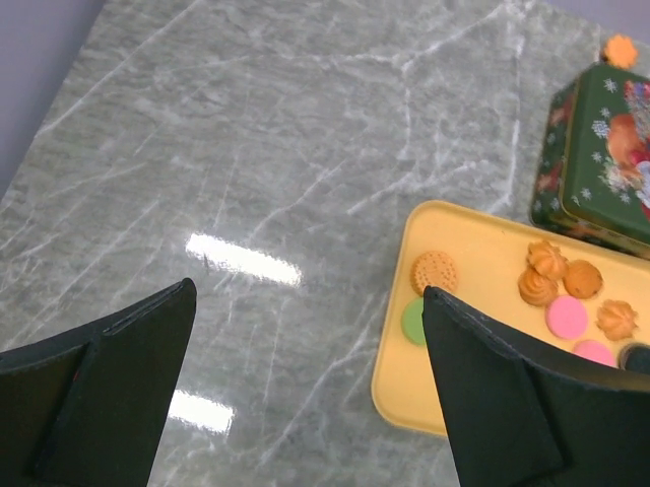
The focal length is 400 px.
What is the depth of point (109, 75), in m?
0.397
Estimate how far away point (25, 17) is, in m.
0.351
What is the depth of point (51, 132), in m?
0.380
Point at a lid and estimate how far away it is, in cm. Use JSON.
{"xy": [605, 182], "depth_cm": 37.1}
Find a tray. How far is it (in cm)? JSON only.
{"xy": [489, 246], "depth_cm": 41.2}
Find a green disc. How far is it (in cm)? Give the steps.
Position in the image: (411, 317)
Edges: (411, 302), (414, 343)
Apparent size = √((414 − 411)² + (343 − 302)²) = 41 px
Physical size ≈ 3.9 cm
Depth = focal length × physical size / apparent size = 400 × 3.9 / 41 = 38.0 cm
